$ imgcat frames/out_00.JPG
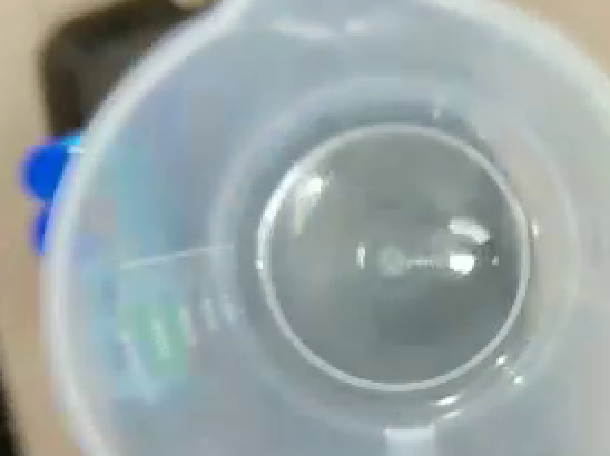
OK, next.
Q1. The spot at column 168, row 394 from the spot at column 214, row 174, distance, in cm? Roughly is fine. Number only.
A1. 4

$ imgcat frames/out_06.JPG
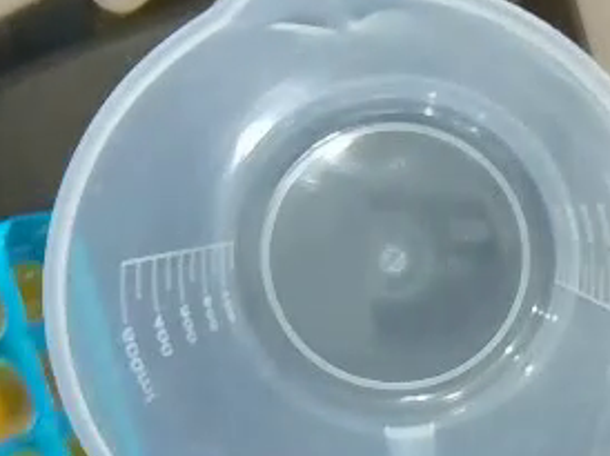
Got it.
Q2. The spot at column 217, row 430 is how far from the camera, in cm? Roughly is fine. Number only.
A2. 14

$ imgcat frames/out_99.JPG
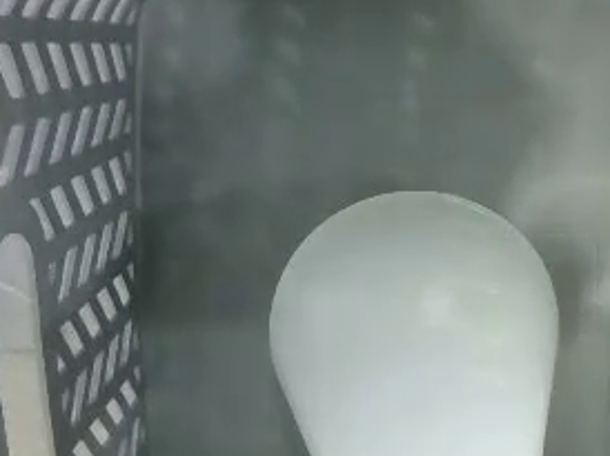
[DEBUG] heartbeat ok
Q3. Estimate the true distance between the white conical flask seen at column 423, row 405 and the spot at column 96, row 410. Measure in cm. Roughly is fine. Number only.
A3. 10

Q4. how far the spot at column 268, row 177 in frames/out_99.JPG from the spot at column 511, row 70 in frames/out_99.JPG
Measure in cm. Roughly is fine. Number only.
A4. 7

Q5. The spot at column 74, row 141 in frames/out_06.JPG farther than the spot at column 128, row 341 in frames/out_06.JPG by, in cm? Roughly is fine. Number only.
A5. 23

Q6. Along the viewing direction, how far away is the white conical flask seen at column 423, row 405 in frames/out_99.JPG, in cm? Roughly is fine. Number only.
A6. 15

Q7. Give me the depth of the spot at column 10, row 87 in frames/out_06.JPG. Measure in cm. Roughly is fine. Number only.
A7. 36

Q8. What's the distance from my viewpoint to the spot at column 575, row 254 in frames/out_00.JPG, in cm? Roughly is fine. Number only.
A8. 15

